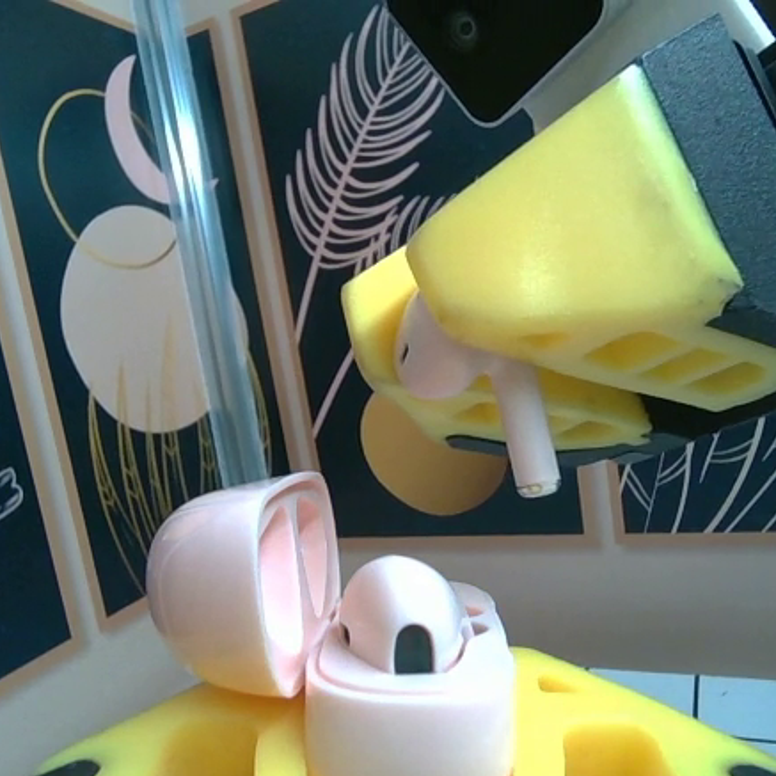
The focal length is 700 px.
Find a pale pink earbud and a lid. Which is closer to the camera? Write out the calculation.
Pale pink earbud: at (435, 364), depth: about 9.0 cm
Lid: at (242, 563), depth: about 6.5 cm
Comparison: 6.5 < 9.0
Answer: lid
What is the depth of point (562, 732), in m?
0.065
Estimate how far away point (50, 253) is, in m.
0.672
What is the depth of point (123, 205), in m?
0.760
